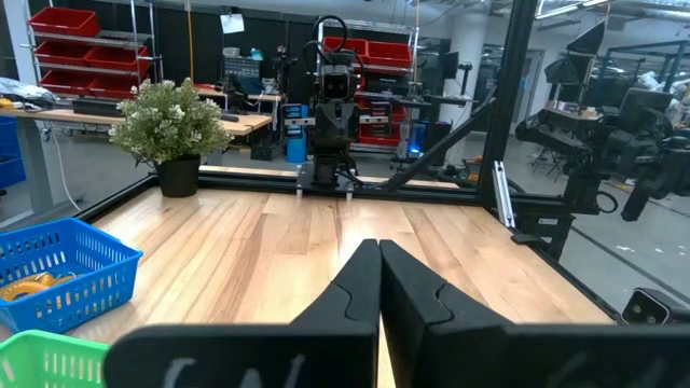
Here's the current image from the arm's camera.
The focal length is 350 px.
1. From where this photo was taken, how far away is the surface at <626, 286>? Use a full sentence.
The z-distance from the camera to the surface at <626, 286> is 231 centimeters.
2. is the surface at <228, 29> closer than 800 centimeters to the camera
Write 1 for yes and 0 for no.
1
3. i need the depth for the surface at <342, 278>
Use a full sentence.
The z-distance from the camera to the surface at <342, 278> is 8 centimeters.
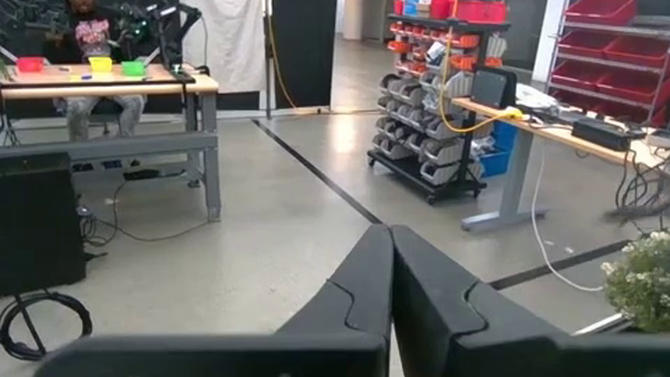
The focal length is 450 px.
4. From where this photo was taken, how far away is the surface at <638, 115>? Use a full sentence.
The z-distance from the camera to the surface at <638, 115> is 440 centimeters.
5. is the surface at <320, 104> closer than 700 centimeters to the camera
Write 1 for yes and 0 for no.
1
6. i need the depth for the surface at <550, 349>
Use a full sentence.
The z-distance from the camera to the surface at <550, 349> is 4 centimeters.
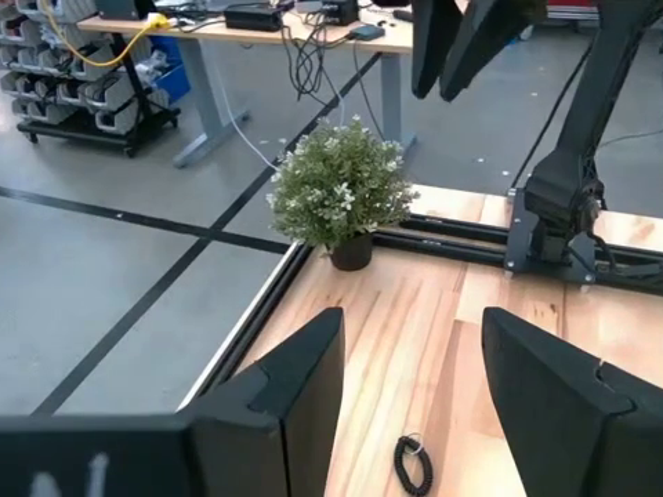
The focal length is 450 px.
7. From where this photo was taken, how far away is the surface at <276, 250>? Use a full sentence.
The z-distance from the camera to the surface at <276, 250> is 209 centimeters.
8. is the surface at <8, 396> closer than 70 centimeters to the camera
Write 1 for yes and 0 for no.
0
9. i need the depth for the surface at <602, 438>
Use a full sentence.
The z-distance from the camera to the surface at <602, 438> is 6 centimeters.
